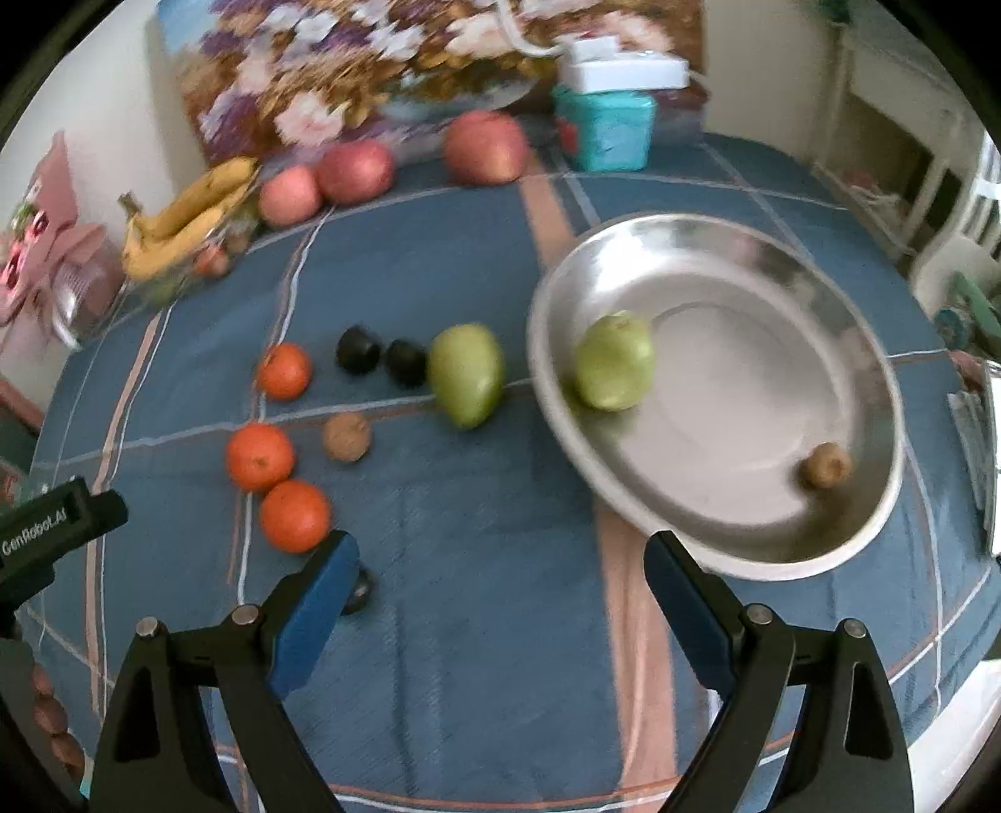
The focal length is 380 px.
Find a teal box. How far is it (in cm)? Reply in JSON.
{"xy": [604, 128], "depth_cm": 24.8}
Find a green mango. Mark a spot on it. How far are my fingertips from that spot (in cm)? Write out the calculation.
Where the fingertips would meet: pixel (502, 535), depth ≈ 12.9 cm
Green mango: pixel (467, 374), depth ≈ 17.1 cm
Forward = object depth - fingertip depth = 17.1 - 12.9 = 4.2 cm
Right of the fingertips ≈ -1.5 cm
Down from the fingertips ≈ -6.1 cm
Straight-line distance = sqrt(forward^2 + right^2 + down^2) = sqrt(4.2^2 + (-1.5)^2 + (-6.1)^2) = 7.6 cm
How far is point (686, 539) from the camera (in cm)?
12.7
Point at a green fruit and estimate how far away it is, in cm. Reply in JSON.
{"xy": [615, 361], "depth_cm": 15.3}
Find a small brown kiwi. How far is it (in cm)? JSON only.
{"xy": [826, 464], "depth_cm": 14.0}
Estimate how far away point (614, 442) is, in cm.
17.6
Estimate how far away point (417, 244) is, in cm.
25.9
